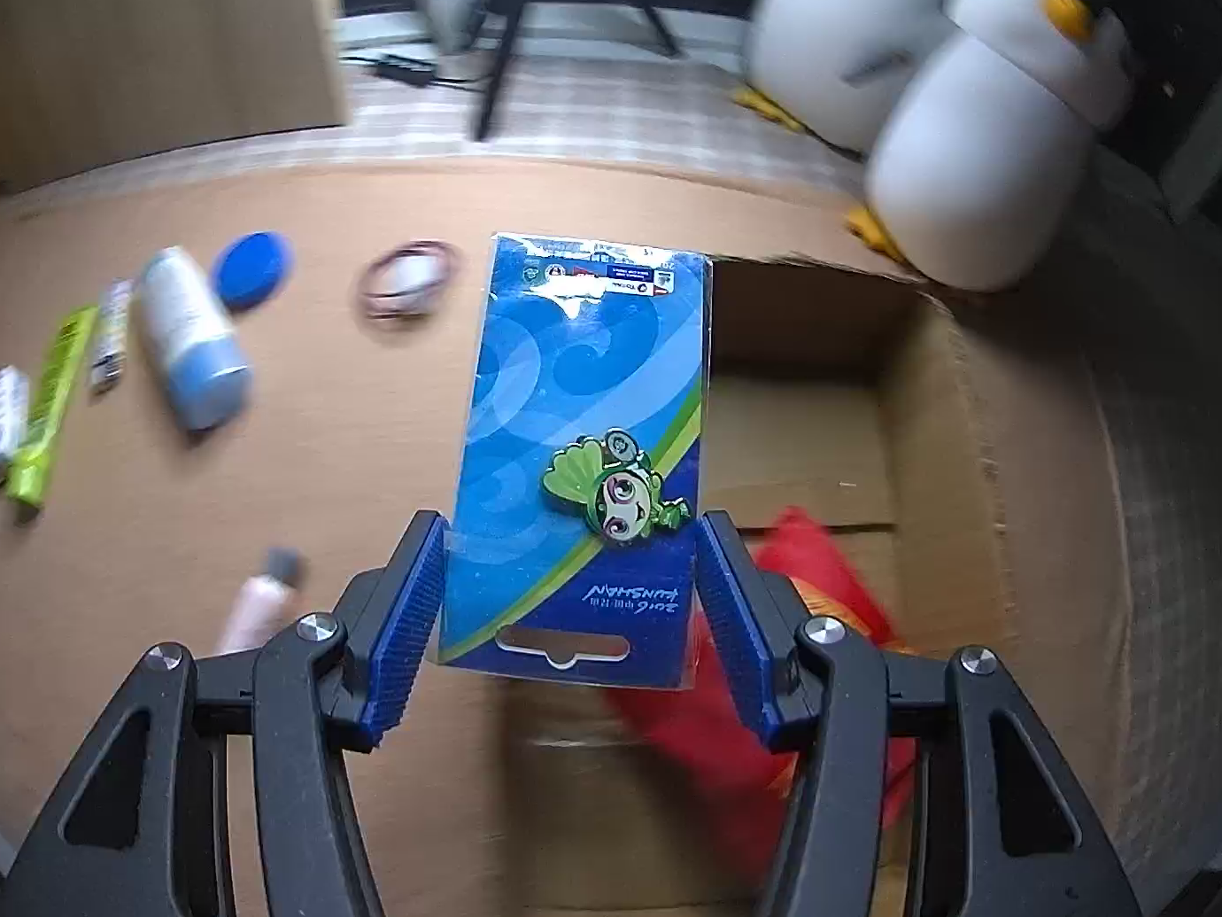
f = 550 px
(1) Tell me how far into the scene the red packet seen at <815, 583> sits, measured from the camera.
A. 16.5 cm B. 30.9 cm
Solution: A.
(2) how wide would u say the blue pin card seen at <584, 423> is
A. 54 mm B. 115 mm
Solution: A.
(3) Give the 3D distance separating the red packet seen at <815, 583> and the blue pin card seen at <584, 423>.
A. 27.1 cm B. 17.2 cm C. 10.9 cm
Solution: C.
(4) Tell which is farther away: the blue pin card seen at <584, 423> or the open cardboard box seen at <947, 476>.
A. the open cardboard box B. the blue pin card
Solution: A.
